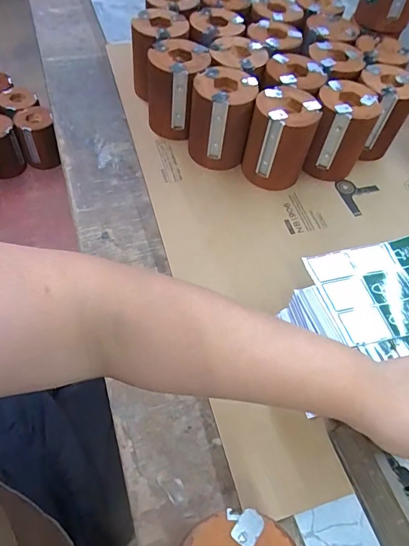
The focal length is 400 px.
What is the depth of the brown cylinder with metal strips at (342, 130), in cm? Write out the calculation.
Edges: (354, 81), (333, 181)
Actual span: about 13.5 cm
Span in the image = sqrt((354 - 333)^2 + (181 - 81)^2) = 102 px
Depth = focal length * actual span / span in the image = 400 * 13.5 / 102 = 52.9 cm
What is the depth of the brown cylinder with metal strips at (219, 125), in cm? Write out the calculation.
Edges: (228, 67), (215, 170)
Actual span: about 13.5 cm
Span in the image = sqrt((228 - 215)^2 + (170 - 67)^2) = 104 px
Depth = focal length * actual span / span in the image = 400 * 13.5 / 104 = 51.9 cm
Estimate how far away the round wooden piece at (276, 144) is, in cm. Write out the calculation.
Edges: (295, 88), (259, 188)
Actual span: about 13.5 cm
Span in the image = sqrt((295 - 259)^2 + (188 - 88)^2) = 106 px
Depth = focal length * actual span / span in the image = 400 * 13.5 / 106 = 50.9 cm
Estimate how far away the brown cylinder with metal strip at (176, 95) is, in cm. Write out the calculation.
Edges: (187, 39), (157, 135)
Actual span: about 13.8 cm
Span in the image = sqrt((187 - 157)^2 + (135 - 39)^2) = 101 px
Depth = focal length * actual span / span in the image = 400 * 13.8 / 101 = 54.7 cm
